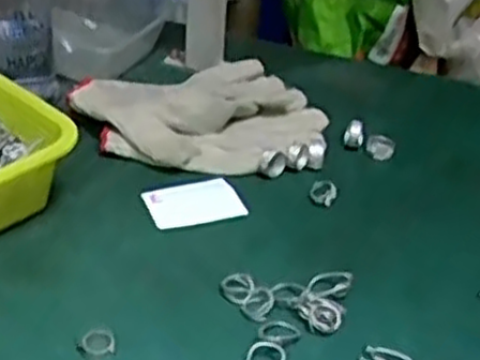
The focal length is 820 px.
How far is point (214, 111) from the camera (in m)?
0.744
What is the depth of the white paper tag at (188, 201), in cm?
67.2
